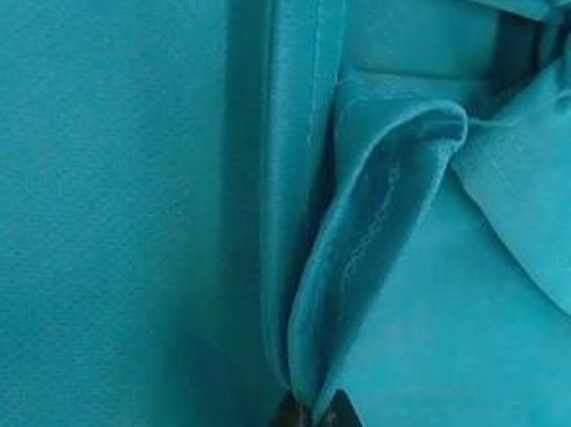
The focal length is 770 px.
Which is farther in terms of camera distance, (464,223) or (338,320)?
(464,223)

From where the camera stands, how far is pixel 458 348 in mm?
195

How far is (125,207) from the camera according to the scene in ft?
0.531

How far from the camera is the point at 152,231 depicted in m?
0.163

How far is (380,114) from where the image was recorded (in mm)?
146

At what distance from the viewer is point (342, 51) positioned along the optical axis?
175 millimetres

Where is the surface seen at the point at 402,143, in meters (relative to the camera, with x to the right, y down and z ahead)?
(0.023, -0.014, 0.154)

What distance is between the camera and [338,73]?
17.1cm

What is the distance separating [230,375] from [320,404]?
4.5 centimetres

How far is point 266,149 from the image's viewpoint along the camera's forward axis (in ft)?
0.506

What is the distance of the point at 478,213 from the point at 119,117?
92 millimetres

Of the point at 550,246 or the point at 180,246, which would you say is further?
the point at 550,246

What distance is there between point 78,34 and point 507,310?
0.406ft

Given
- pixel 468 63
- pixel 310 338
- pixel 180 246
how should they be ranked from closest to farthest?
pixel 310 338 → pixel 180 246 → pixel 468 63

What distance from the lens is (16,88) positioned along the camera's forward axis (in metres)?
0.157

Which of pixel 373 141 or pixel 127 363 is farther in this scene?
pixel 127 363

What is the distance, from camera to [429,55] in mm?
187

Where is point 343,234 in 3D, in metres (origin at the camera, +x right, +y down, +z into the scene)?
(0.012, 0.004, 0.151)

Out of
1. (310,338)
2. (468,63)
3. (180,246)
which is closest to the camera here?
(310,338)

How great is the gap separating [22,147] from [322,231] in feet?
0.206

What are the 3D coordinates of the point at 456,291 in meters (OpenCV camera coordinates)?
(0.044, 0.020, 0.195)
